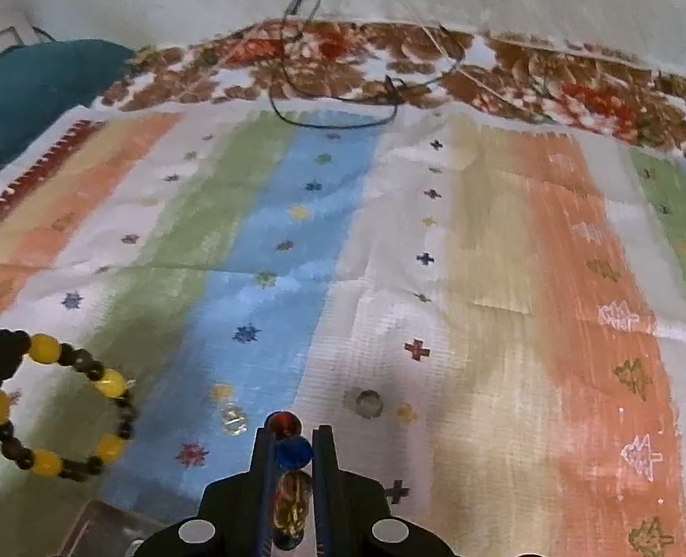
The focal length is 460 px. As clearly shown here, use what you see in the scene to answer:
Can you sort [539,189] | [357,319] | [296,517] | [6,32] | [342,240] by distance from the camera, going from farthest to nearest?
[6,32] > [539,189] > [342,240] > [357,319] > [296,517]

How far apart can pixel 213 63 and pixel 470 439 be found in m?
0.87

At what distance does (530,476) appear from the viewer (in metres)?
0.27

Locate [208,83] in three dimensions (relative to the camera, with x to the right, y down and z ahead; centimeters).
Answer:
(-24.6, -38.0, 80.0)

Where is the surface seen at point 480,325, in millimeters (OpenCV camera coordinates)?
(112, 36, 359)

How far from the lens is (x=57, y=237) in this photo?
0.49 metres

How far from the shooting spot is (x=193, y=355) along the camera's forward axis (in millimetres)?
353

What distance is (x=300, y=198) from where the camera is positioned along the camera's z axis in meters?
0.51

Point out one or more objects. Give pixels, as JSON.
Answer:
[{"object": "yellow-and-black bracelet", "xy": [63, 415]}]

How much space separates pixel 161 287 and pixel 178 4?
83.6cm

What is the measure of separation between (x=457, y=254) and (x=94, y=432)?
0.35 meters

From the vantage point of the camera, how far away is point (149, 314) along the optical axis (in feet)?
1.27

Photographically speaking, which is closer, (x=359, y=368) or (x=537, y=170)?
(x=359, y=368)

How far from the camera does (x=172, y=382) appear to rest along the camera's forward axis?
333 mm

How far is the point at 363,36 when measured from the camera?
0.85 m

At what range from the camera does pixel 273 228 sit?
1.546 ft

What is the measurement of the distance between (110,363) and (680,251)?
2.018ft

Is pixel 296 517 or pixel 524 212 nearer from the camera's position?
pixel 296 517
